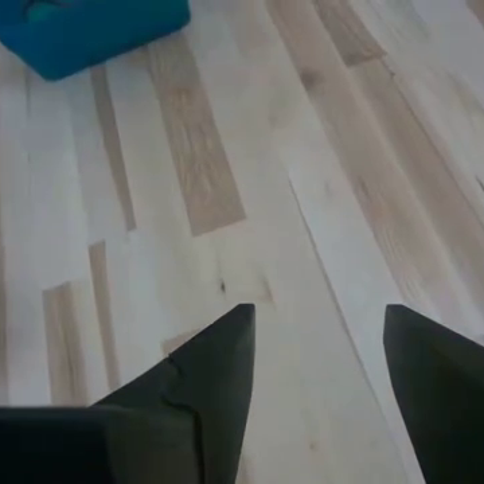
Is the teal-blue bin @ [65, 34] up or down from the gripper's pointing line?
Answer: Up
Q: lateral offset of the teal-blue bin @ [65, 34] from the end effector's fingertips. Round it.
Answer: Left: 22 cm
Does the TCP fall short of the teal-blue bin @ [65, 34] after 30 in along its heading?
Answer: Nope
